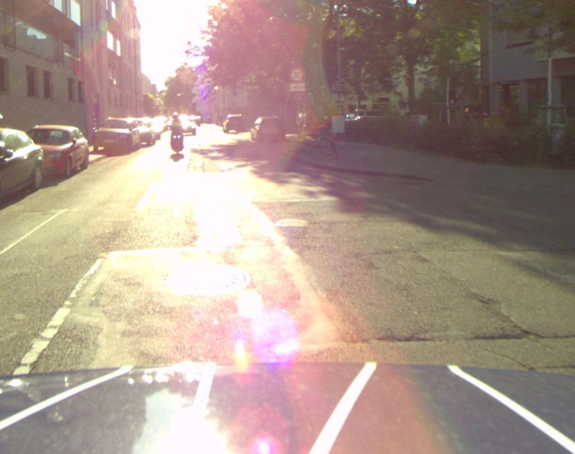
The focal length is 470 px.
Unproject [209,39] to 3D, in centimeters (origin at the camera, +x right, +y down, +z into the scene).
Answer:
(-597, -1394, 3331)

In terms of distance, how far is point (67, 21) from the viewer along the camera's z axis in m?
22.6

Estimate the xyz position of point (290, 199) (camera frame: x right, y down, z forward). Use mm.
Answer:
(-30, -516, 8712)

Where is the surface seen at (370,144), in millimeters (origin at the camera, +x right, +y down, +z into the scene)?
(3088, -3274, 19092)

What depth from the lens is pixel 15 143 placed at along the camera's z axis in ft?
30.0

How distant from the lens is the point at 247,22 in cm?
2702

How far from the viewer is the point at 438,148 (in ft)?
53.1

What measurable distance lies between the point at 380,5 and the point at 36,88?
18059 mm

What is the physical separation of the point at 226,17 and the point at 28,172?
23732mm

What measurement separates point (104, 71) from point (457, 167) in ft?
87.6

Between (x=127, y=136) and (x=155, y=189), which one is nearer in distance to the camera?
(x=155, y=189)

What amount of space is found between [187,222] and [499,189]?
6.05 meters

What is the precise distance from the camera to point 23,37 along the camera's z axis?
16.2 meters

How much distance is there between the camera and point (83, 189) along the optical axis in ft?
35.6

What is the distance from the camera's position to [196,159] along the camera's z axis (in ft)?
57.2

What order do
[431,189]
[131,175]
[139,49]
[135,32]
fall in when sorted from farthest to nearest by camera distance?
1. [139,49]
2. [135,32]
3. [131,175]
4. [431,189]

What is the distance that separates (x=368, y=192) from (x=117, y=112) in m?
32.4

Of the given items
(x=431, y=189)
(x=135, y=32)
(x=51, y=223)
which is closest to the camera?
(x=51, y=223)

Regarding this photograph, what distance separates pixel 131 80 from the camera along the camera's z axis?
45.6 metres

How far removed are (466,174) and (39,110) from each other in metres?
16.4

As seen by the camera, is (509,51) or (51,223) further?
(509,51)

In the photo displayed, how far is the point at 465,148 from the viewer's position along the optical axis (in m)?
14.5
